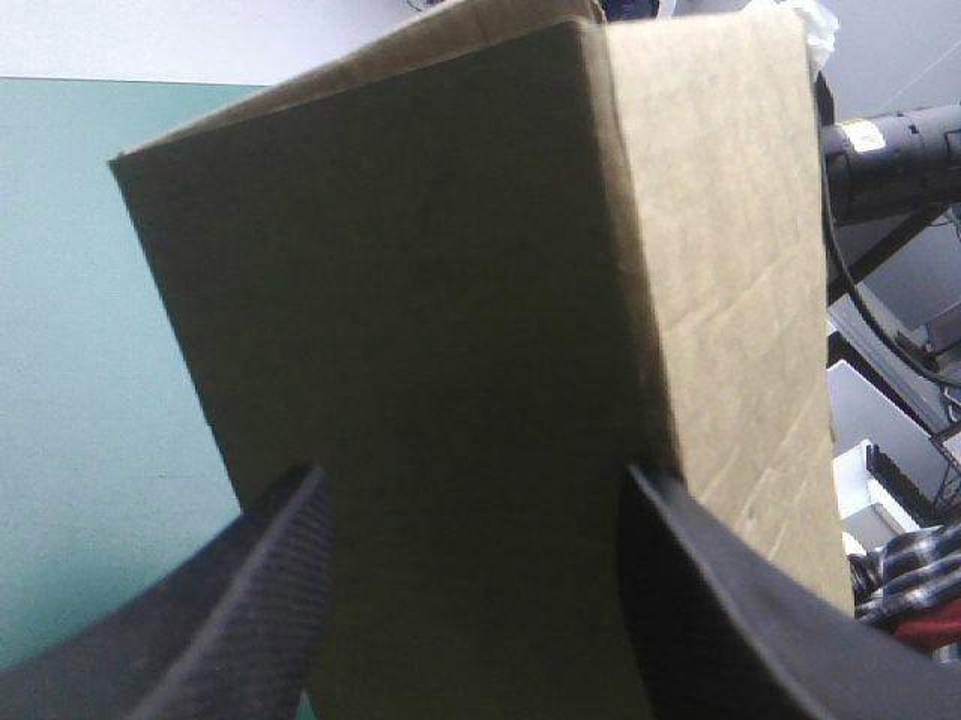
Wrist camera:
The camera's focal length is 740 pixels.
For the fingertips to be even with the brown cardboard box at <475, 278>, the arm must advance 0.7 inches.
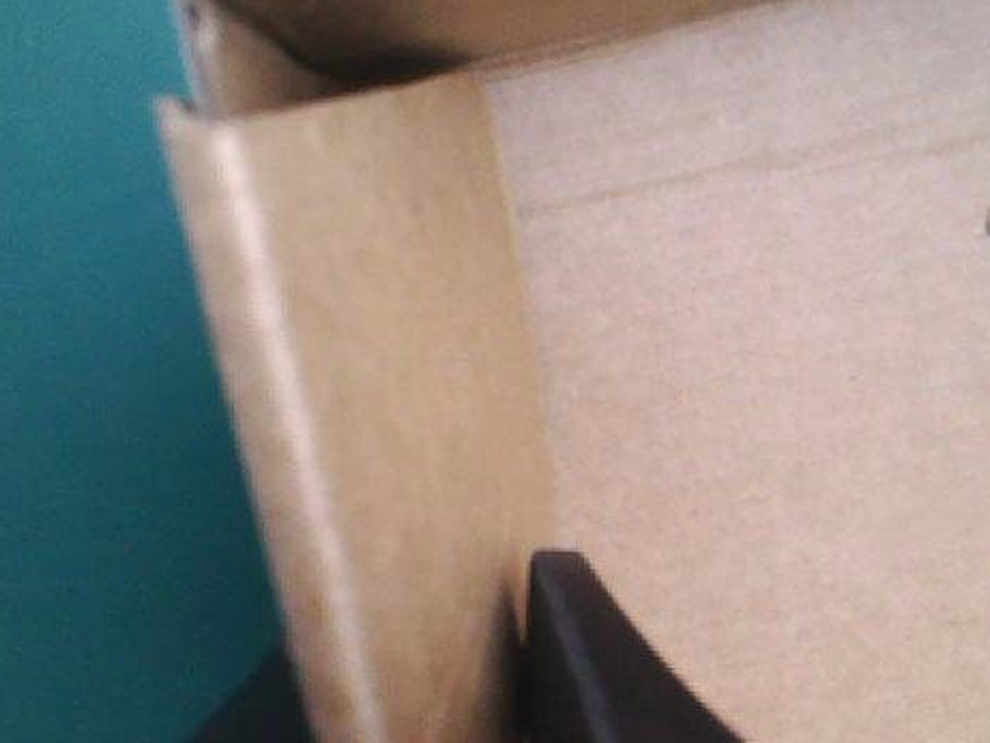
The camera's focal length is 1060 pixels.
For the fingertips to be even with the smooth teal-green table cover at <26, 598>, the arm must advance 2.3 inches.
